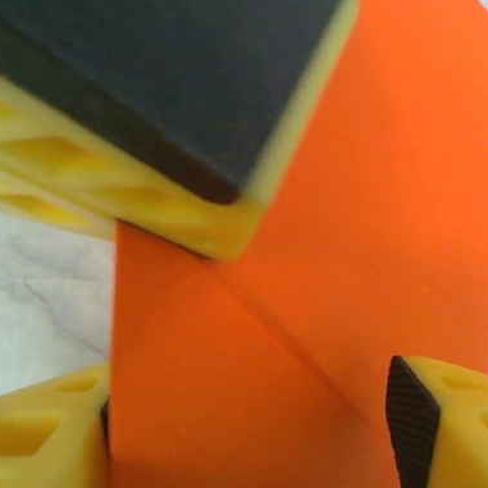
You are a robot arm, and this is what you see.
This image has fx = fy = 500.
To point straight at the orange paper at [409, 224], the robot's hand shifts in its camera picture up.
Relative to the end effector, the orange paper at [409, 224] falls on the right.
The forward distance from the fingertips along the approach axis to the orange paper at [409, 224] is 36 millimeters.
